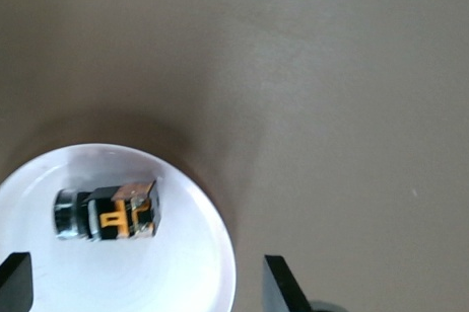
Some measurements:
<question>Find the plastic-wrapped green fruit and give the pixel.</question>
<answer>I'd need a view that shows the plastic-wrapped green fruit, and this one doesn't.</answer>
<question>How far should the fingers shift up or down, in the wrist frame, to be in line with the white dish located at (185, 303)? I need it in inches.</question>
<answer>3.4 in down</answer>
